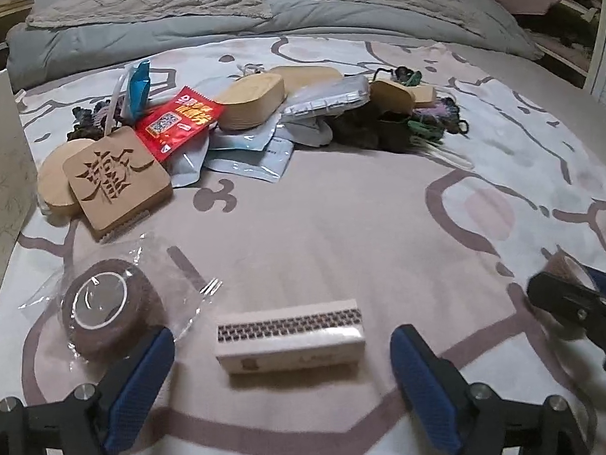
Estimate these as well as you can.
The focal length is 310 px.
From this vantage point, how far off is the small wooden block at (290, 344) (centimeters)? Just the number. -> 10.4
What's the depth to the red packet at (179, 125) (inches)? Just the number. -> 8.2
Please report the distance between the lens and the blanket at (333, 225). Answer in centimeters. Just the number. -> 17.1
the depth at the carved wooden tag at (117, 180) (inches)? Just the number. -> 7.3
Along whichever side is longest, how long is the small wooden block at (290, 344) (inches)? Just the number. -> 2.2
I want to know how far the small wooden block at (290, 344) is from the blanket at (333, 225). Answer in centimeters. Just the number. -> 8.6
